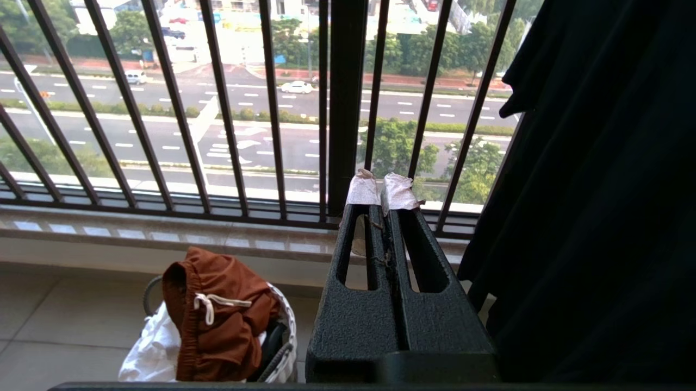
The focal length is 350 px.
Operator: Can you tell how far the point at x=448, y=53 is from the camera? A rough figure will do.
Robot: Roughly 32 inches from the viewpoint.
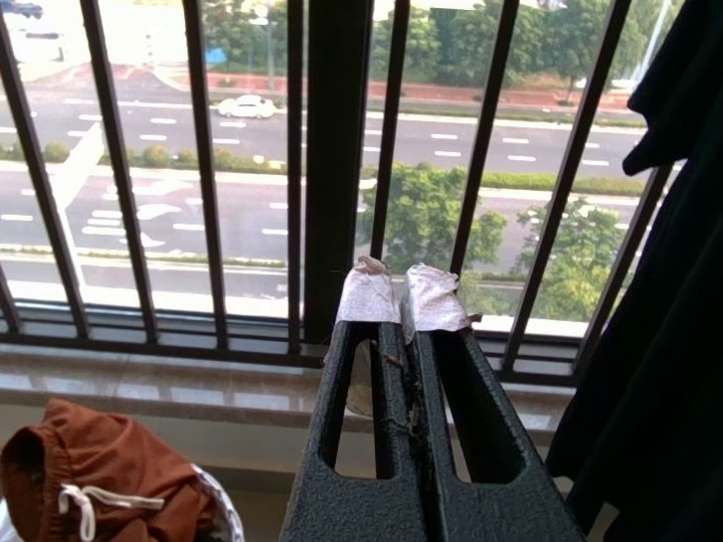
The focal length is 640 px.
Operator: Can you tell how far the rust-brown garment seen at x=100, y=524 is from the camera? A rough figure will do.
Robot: Roughly 30 inches from the viewpoint.
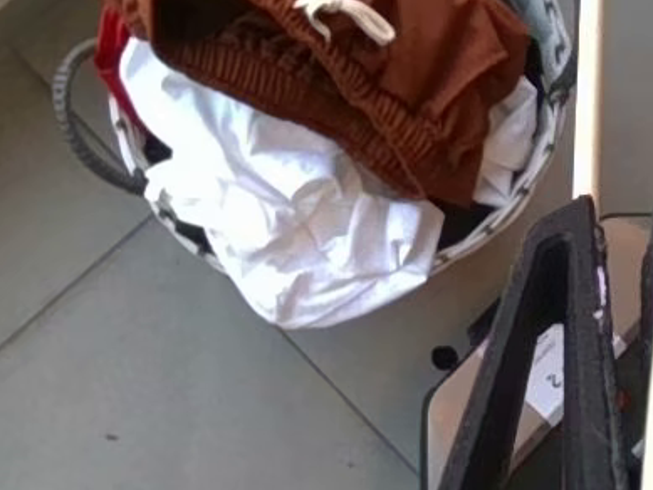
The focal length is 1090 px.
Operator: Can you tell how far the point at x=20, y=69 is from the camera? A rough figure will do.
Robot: Roughly 49 inches from the viewpoint.
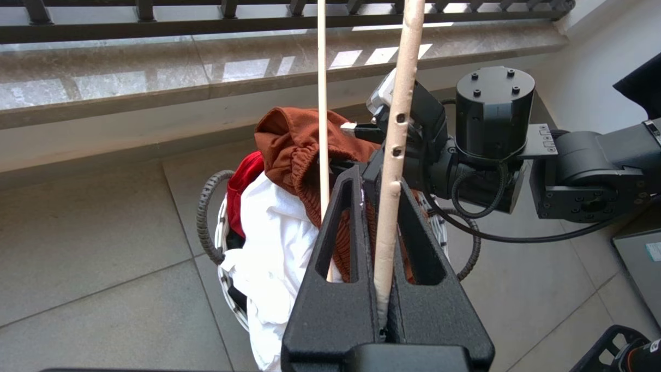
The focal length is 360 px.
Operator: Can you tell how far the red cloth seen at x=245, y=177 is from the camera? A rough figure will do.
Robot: Roughly 19 inches from the viewpoint.
